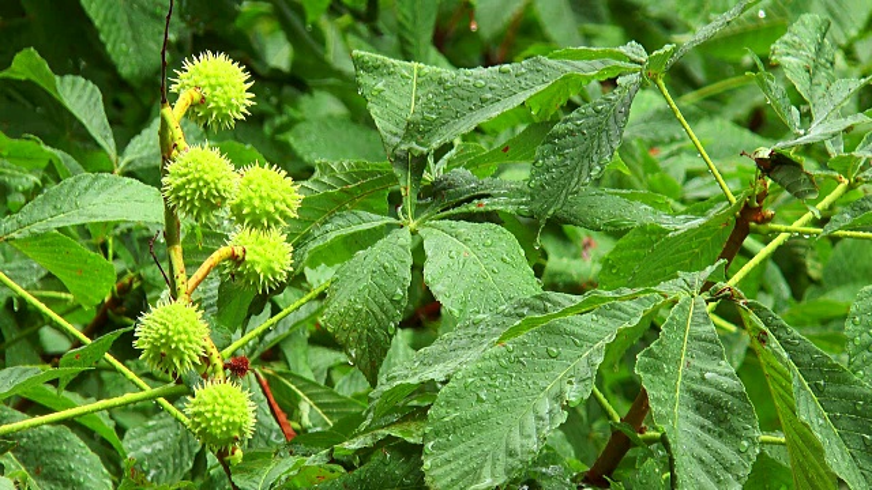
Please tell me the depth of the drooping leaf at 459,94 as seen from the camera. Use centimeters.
Around 97.7 centimeters.

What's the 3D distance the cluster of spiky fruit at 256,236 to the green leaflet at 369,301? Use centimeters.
Around 7.8 centimeters.

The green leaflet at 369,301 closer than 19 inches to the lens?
No.

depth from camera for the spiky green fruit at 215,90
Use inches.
Around 38.5 inches.

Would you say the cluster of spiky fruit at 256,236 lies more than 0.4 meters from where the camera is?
Yes.

